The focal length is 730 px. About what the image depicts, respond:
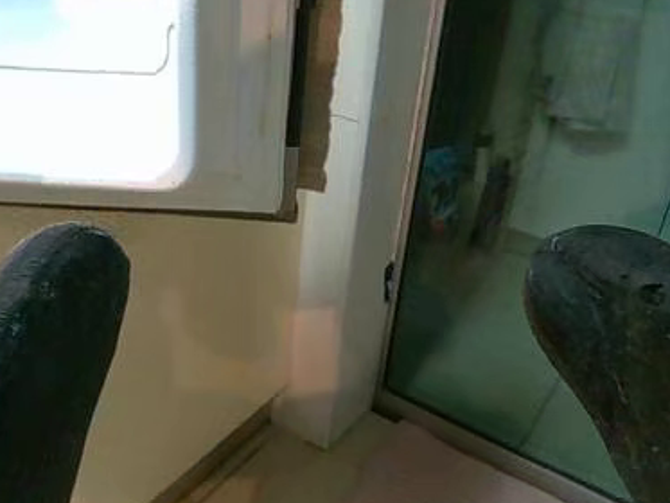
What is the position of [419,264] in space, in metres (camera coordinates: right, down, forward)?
(0.130, 0.020, 1.169)

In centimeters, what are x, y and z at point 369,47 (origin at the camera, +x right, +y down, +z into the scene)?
(3.8, -23.1, 82.0)

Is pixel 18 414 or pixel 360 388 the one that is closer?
pixel 18 414

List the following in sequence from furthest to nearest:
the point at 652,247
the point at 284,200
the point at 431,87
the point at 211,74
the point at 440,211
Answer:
the point at 440,211
the point at 431,87
the point at 284,200
the point at 211,74
the point at 652,247

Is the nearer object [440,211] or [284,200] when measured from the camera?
[284,200]

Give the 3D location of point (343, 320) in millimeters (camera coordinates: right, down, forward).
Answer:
(10, 90, 971)

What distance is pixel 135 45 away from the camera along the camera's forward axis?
0.370 meters

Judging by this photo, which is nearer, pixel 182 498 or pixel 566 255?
pixel 566 255

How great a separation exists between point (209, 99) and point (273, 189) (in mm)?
74

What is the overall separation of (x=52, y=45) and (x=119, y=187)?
8.6 cm

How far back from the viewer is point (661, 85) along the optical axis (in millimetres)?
1056

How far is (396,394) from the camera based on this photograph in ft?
3.845

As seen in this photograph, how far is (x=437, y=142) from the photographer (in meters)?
1.022

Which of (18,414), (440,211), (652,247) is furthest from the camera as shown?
(440,211)

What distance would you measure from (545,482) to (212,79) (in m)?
0.893

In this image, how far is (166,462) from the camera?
90.5cm

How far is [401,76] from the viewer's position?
880mm

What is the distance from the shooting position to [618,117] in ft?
3.605

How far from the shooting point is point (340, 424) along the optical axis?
3.532 ft

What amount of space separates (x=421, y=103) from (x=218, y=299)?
35.7cm

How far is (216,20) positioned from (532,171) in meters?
0.898

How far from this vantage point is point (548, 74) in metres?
1.079

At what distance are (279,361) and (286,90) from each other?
68.4 centimetres
